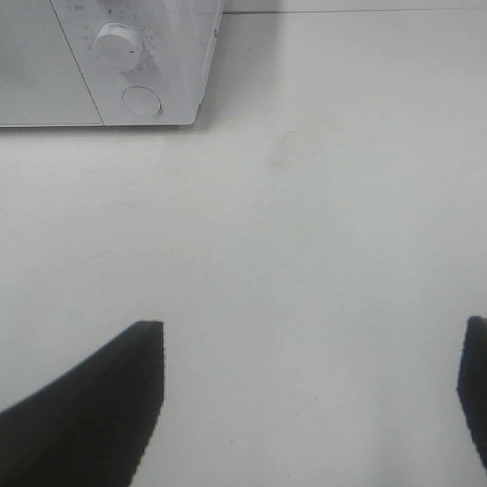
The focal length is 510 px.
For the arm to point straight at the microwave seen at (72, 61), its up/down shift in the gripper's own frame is 0.04 m up.
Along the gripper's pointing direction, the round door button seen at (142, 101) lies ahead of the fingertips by 0.41 m.
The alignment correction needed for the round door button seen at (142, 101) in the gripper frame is 0.16 m to the left and 0.01 m up.
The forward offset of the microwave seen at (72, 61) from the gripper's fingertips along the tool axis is 0.38 m.
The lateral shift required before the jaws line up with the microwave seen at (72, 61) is 0.21 m to the left.
